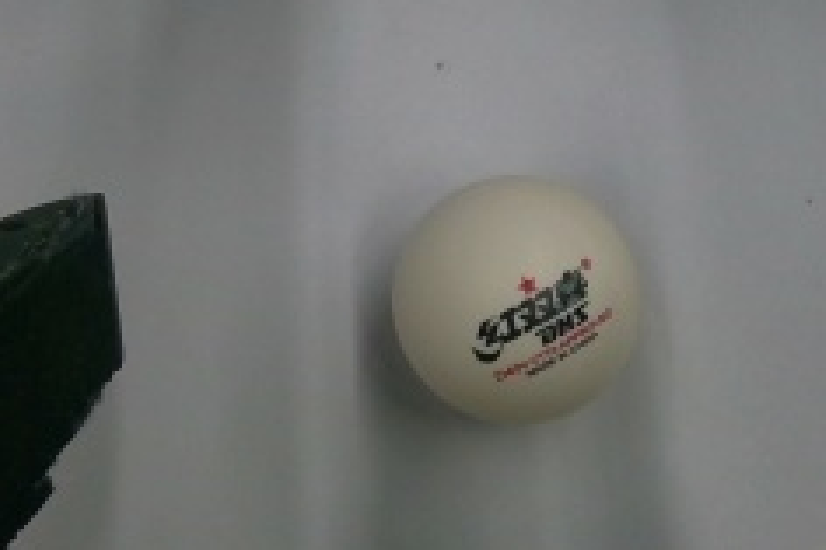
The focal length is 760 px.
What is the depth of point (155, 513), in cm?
13.7
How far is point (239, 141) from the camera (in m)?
0.156
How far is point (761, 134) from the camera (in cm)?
15.2
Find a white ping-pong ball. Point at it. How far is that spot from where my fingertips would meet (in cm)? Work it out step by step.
Where the fingertips would meet: pixel (489, 215), depth ≈ 11.2 cm
White ping-pong ball: pixel (516, 296), depth ≈ 10.6 cm
Ahead = object depth − fingertip depth = 10.6 − 11.2 = -0.6 cm
Right of the fingertips ≈ 0.3 cm
Down from the fingertips ≈ 1.1 cm
Straight-line distance = √(ahead² + right² + down²) = √((-0.6)² + 0.3² + 1.1²) = 1.3 cm
